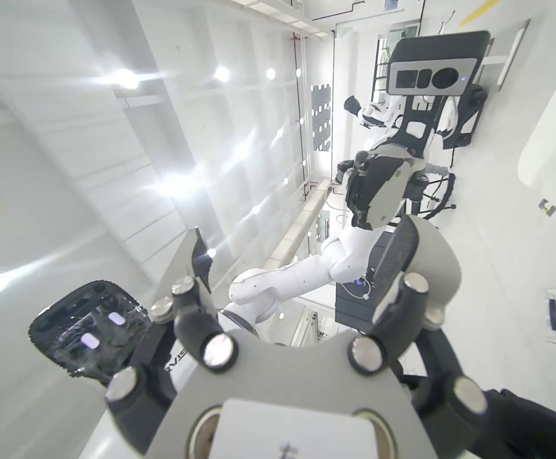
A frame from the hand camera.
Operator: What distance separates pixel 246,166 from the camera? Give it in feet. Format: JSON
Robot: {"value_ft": 20}
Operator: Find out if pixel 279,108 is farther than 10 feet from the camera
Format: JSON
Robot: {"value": true}
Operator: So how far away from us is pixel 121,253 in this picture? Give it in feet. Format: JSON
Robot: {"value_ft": 13}
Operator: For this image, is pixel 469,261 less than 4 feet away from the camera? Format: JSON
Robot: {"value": false}
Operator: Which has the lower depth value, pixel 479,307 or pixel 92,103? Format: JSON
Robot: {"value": "pixel 479,307"}
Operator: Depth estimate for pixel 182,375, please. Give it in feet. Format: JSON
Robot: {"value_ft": 1}
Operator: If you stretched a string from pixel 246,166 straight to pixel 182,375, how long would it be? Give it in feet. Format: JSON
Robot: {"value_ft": 20}
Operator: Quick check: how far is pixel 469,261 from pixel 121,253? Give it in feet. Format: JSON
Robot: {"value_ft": 18}
